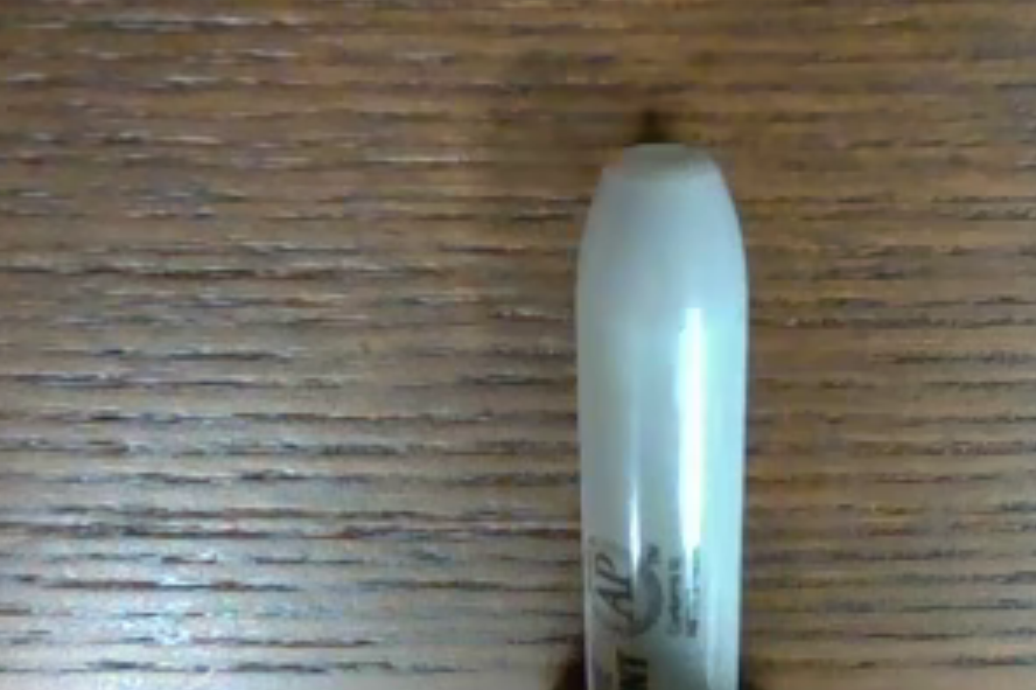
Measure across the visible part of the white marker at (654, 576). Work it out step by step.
Physical size ≈ 1.1 cm
Endpoints: (586, 576), (736, 576)
Size in pixels = 736 − 586 = 150 px
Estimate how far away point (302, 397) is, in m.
0.085
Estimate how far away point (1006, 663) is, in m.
0.094
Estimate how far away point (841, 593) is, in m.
0.091
